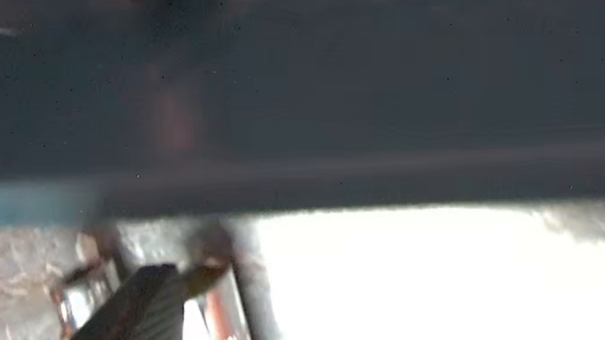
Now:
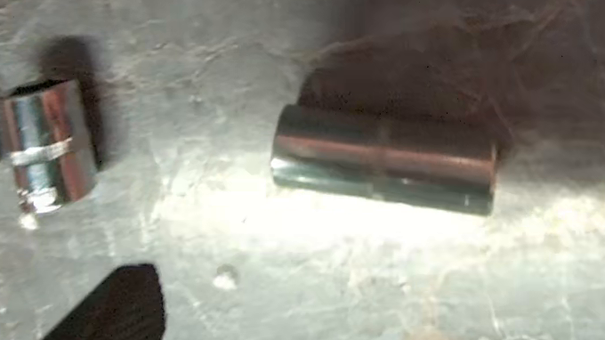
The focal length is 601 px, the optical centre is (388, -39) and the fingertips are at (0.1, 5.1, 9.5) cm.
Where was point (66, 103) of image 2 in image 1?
[225, 304]
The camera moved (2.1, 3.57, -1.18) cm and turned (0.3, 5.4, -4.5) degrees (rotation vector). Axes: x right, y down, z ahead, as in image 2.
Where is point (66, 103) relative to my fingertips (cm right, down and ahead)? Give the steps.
In image 1: (225, 304)
Lens distortion: small
With the camera's turn undone = (225, 304) rotated by (-0.3, -5.4, 4.5) degrees = (134, 303)
Shift in y = 303 − 103 = 200 px
Pixels from centre = 303 − (-39) = 342 px
Depth = (focal length × move down − pixels from centre × move ahead) ÷ shift = (601 × 3.57 − 342 × (-1.18)) ÷ 200 = (2145.57 − (-403.56)) ÷ 200 = 2549.13 ÷ 200 = 12.7 cm
Right of the camera ≈ -6.8 cm
Down from the camera ≈ 2.8 cm
Offset = (right, down, depth) − fingertips = (-6.8, 2.8, 12.7) − (0.1, 5.1, 9.5) = (-6.9, -2.3, 3.2) cm
Between the fingers? no
